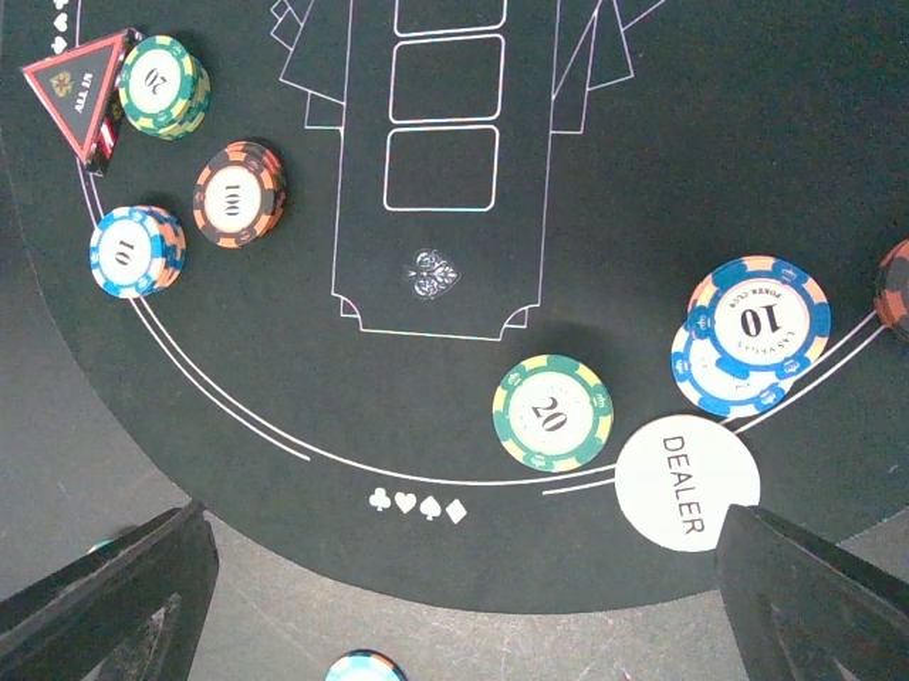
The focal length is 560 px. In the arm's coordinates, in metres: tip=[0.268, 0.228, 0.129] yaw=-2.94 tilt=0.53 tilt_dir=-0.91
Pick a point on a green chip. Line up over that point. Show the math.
Green chip: at (550, 403)
Spot straight below the gripper: (534, 445)
Offset right in the picture ≈ 0.006 m
Offset up in the picture ≈ 0.014 m
Picture right, in the arm's axes = (cos(yaw), sin(yaw)) = (cos(-2.94), sin(-2.94)) = (-0.980, -0.200)
Picture up, in the arm's axes = (-sin(yaw), cos(yaw)) = (0.200, -0.980)
Move = offset right * picture right + offset up * picture up = 0.006 * (-0.980, -0.200) + 0.014 * (0.200, -0.980) = (-0.003, -0.015) m
New position = tip + move = (0.268, 0.228) + (-0.003, -0.015) = (0.265, 0.213) m
Length of the move = sqrt((-0.003)^2 + (-0.015)^2) = 0.015 m
Lined up before moving (within 0.02 m)? 0.015 < 0.02, so yes
